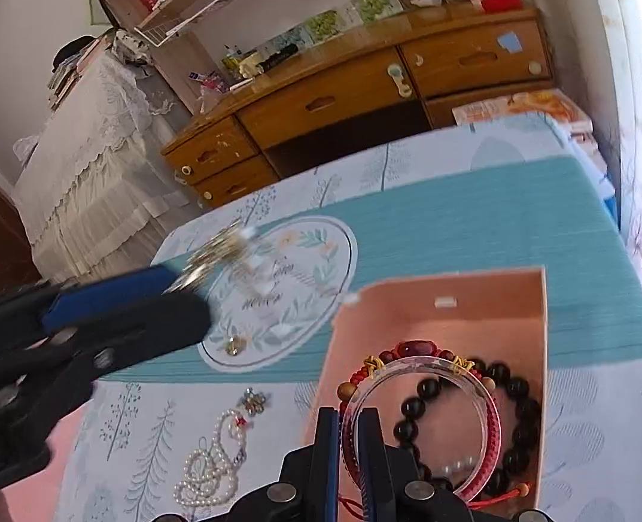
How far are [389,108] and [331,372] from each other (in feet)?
2.67

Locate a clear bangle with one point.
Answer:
(425, 428)

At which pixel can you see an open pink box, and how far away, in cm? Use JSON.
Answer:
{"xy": [484, 303], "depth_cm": 21.2}

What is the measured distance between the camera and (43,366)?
0.215ft

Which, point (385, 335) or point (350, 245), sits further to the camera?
point (350, 245)

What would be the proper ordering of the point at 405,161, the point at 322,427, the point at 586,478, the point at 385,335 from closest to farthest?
1. the point at 322,427
2. the point at 586,478
3. the point at 385,335
4. the point at 405,161

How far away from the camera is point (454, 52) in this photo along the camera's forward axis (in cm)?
69.5

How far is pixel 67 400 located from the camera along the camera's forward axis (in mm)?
62

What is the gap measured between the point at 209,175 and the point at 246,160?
0.16 m

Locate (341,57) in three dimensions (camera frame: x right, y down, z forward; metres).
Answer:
(0.041, -0.496, 0.790)

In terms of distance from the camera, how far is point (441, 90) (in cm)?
77.4

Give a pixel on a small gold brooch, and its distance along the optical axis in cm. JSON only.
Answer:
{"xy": [257, 401], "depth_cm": 27.6}

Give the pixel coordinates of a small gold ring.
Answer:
(234, 346)

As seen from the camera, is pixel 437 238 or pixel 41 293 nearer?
pixel 41 293

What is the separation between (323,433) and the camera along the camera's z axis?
0.09m

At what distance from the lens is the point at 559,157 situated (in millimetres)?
299

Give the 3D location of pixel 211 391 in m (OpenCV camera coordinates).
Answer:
(-0.103, 0.116, 0.313)

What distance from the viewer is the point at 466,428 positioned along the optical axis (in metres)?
0.18

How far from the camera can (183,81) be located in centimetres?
121.9

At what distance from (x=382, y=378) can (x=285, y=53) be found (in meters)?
1.39

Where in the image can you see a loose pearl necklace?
[209, 470]

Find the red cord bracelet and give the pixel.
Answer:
[389,357]

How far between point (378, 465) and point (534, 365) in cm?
15.2
